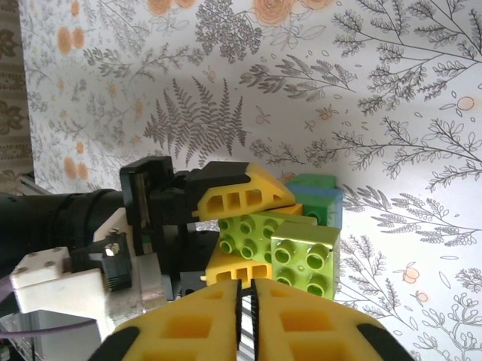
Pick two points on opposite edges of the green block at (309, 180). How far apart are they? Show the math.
Real size ≈ 3.7 cm
Opposite edges: (292, 179), (336, 182)
Apparent size = sqrt((336 - 292)^2 + (182 - 179)^2) = 44 px
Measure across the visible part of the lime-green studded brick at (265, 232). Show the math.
Real size ≈ 3.2 cm
Opposite edges: (261, 261), (268, 212)
Apparent size = sqrt((268 - 261)^2 + (261 - 212)^2) = 49 px
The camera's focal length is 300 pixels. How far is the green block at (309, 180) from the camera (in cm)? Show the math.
Distance from the camera = focal length * real size / apparent size = 300 * 3.7 / 44 = 25.2 cm
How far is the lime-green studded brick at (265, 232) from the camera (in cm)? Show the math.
Distance from the camera = focal length * real size / apparent size = 300 * 3.2 / 49 = 19.6 cm
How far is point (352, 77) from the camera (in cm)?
23.2
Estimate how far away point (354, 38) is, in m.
0.226
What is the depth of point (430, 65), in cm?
20.3
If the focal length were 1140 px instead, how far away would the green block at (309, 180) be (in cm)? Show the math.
Distance from the camera = focal length * real size / apparent size = 1140 * 3.7 / 44 = 95.9 cm
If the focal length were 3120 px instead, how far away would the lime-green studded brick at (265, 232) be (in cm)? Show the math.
Distance from the camera = focal length * real size / apparent size = 3120 * 3.2 / 49 = 203.8 cm
